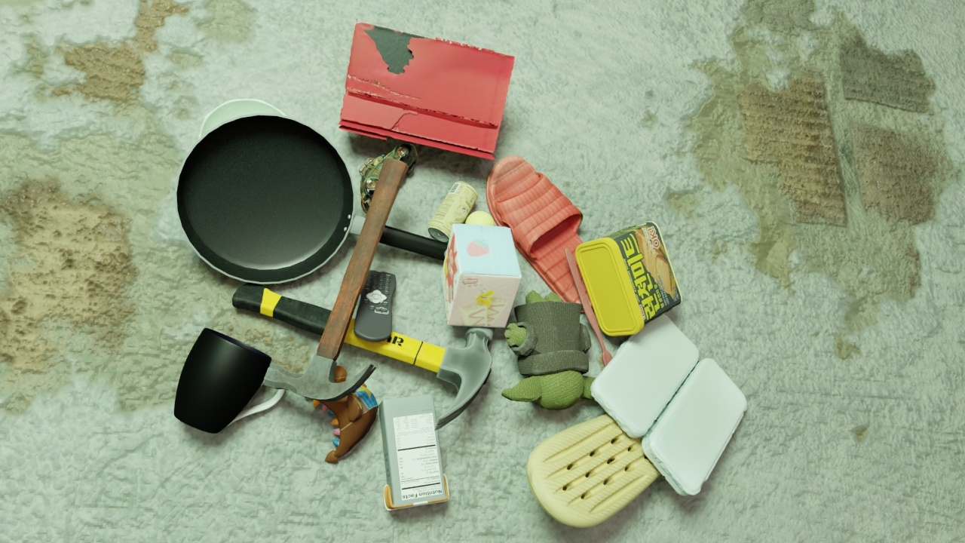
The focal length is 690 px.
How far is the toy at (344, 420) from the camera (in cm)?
82.5
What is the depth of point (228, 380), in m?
0.748
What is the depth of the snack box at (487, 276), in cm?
87.2
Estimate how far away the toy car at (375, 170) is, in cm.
92.5
